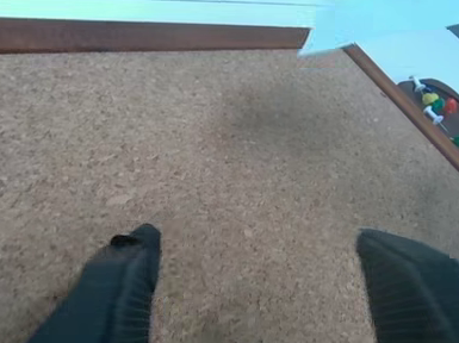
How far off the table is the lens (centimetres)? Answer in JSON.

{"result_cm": 12.8}

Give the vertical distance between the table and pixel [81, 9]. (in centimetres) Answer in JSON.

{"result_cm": 0.0}

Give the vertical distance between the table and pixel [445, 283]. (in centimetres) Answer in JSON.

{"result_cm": 8.5}

